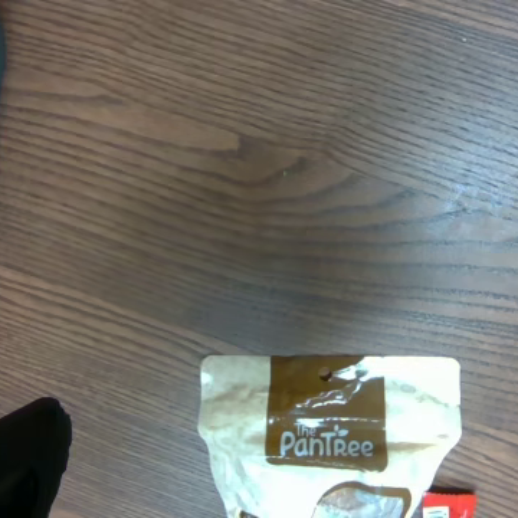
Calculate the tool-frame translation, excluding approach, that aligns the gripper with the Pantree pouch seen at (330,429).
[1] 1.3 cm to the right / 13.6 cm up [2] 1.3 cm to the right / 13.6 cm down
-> 2
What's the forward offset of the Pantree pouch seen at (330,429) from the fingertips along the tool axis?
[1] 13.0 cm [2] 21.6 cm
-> 1
